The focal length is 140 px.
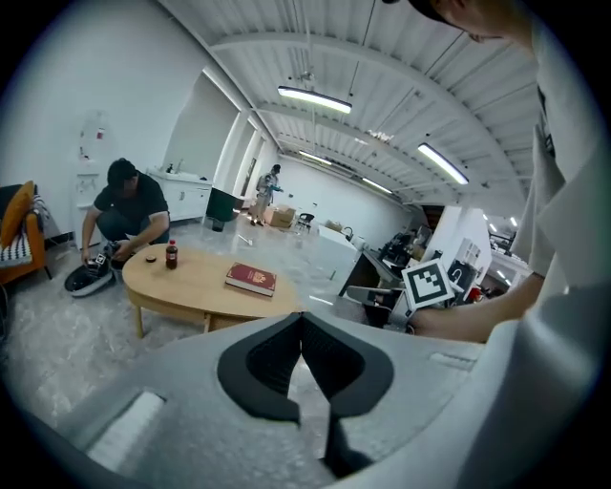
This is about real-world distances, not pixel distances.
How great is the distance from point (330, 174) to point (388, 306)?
206.77 inches

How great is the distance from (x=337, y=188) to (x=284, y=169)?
2.020 meters

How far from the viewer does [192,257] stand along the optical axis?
78.7cm

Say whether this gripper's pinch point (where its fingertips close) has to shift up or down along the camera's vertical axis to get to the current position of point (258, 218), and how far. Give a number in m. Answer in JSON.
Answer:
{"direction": "up", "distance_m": 0.686}

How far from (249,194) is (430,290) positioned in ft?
18.024

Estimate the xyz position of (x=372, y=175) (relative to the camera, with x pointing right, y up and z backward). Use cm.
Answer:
(234.5, 223.2, -429.7)

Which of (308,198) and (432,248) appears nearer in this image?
(432,248)

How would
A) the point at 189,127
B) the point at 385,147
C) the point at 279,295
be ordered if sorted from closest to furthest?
the point at 279,295
the point at 189,127
the point at 385,147

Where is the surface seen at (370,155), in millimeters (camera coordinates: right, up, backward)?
(1935, 2462, -3508)

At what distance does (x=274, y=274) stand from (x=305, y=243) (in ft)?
9.883

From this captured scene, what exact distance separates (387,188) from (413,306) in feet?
17.884

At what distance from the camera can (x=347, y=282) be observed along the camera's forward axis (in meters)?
1.872

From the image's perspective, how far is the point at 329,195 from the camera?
16.162 ft

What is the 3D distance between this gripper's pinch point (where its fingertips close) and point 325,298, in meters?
1.836

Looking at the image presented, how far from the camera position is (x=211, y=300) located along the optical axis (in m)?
0.586

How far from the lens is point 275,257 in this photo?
93.23 inches

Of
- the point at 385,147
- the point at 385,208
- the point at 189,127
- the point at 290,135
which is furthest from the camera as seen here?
the point at 385,208

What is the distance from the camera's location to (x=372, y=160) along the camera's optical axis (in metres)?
3.778

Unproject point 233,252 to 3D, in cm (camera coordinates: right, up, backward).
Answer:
(-100.0, -15.6, -196.5)

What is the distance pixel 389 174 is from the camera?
13.420 feet

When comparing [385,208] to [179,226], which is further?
[385,208]

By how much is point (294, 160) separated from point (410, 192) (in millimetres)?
4294

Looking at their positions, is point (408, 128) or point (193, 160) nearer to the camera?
point (408, 128)

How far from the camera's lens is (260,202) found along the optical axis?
3502 millimetres

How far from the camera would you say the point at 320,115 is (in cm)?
253.8

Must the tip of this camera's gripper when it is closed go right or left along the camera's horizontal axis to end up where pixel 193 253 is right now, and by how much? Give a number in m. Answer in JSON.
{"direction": "left", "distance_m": 0.733}

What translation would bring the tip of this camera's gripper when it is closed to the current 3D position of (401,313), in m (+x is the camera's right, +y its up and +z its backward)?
(0.146, -0.059, -0.075)
